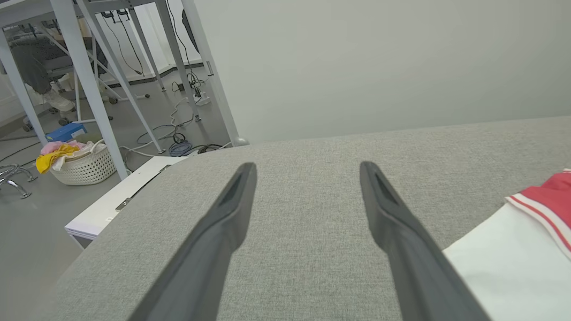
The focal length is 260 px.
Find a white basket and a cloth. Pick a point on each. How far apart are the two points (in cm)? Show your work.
White basket: at (84, 171), depth ≈ 110.6 cm
Cloth: at (46, 159), depth ≈ 105.3 cm
Difference across the image ≈ 13.8 cm
Depth difference = 110.6 − 105.3 = 5.3 cm
Distance = √(difference across the image² + depth difference²) = √(13.8² + 5.3²) = 14.8 cm
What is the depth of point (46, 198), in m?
1.18
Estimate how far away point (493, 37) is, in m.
0.50
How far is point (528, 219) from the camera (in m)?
0.21
